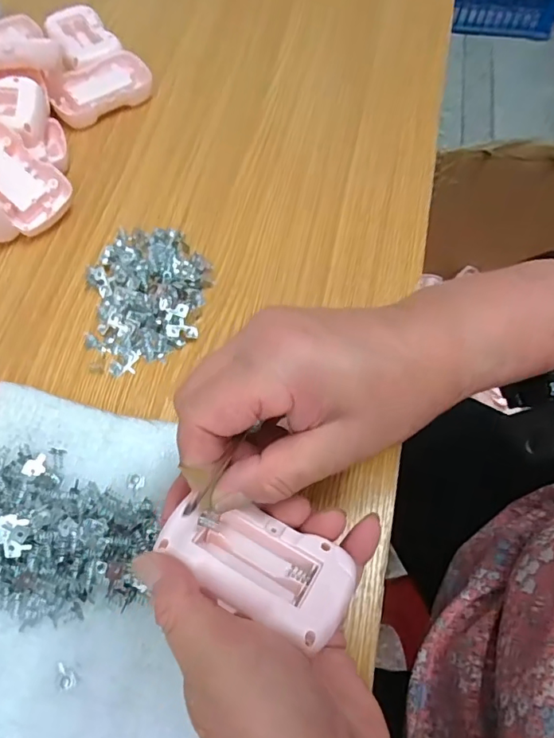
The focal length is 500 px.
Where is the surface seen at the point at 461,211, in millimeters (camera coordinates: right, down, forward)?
(341, -285, 1052)

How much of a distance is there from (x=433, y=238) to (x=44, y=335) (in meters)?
0.91

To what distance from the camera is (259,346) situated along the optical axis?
0.650 feet

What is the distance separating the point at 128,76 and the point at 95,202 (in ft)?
0.46

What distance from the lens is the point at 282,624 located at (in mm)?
188

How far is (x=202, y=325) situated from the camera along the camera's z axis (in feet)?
1.19

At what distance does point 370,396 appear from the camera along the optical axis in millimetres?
202

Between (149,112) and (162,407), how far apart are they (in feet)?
0.96

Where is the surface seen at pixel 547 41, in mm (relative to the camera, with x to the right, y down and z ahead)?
(858, -1030, 1923)

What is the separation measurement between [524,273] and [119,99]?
1.251ft

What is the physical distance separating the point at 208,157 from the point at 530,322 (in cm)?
31.5

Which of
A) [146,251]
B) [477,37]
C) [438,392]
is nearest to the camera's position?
[438,392]

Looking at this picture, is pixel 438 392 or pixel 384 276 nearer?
pixel 438 392

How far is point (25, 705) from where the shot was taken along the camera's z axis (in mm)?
219

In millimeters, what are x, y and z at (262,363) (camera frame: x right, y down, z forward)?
(-6, -1, 192)

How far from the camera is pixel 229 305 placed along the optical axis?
37.4 centimetres

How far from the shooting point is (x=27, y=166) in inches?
15.90

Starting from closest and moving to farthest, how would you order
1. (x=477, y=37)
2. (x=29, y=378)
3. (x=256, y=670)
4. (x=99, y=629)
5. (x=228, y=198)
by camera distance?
(x=256, y=670), (x=99, y=629), (x=29, y=378), (x=228, y=198), (x=477, y=37)

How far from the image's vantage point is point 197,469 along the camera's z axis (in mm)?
204

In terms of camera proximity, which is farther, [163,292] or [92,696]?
[163,292]

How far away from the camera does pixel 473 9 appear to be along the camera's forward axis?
186.2 centimetres

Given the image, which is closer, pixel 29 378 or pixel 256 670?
pixel 256 670

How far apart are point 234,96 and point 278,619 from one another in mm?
459
